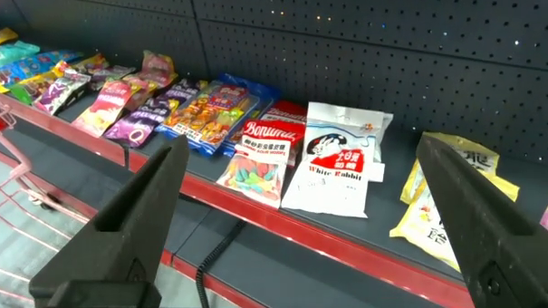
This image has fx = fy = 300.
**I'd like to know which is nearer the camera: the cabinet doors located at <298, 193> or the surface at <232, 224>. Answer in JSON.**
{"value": null}

**How much distance separates the camera from the white bag located at <339, 160> in centimeters? Answer in JSON.**
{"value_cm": 51.6}

